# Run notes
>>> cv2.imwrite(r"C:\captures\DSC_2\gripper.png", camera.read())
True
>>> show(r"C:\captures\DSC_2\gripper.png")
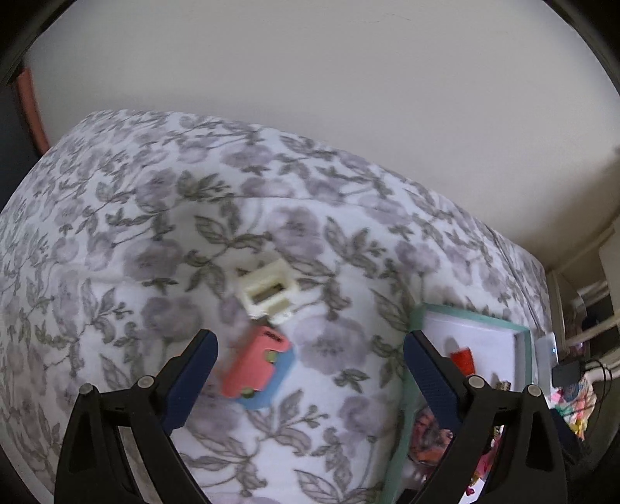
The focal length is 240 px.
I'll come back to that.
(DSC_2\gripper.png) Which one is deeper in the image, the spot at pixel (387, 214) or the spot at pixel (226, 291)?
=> Seen from the camera, of the spot at pixel (226, 291) and the spot at pixel (387, 214) the further one is the spot at pixel (387, 214).
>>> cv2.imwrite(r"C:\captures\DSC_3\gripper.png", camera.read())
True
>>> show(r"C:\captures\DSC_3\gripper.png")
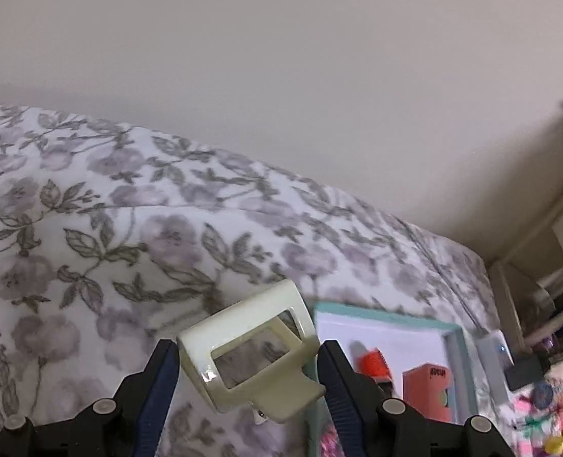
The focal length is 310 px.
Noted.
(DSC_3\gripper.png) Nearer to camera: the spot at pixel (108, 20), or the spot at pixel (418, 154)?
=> In the comparison between the spot at pixel (108, 20) and the spot at pixel (418, 154), the closer to the camera is the spot at pixel (108, 20).
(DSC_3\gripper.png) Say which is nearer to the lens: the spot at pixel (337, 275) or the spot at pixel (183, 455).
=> Comparing the spot at pixel (337, 275) with the spot at pixel (183, 455), the nearer to the camera is the spot at pixel (183, 455).
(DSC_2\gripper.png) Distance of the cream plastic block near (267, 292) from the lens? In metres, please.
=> Relative to the camera, the cream plastic block near (267, 292) sits at a depth of 0.205 m.
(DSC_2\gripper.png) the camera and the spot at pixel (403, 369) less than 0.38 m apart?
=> Yes.
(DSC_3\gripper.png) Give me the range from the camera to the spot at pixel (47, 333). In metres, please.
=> The camera sees the spot at pixel (47, 333) at a depth of 0.201 m.
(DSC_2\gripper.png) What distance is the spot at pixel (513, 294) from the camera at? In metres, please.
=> The camera sees the spot at pixel (513, 294) at a depth of 0.296 m.
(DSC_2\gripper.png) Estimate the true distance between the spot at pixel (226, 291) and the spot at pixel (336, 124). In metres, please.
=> The actual distance between the spot at pixel (226, 291) and the spot at pixel (336, 124) is close to 0.300 m.
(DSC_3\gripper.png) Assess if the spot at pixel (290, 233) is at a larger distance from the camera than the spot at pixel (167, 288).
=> Yes.
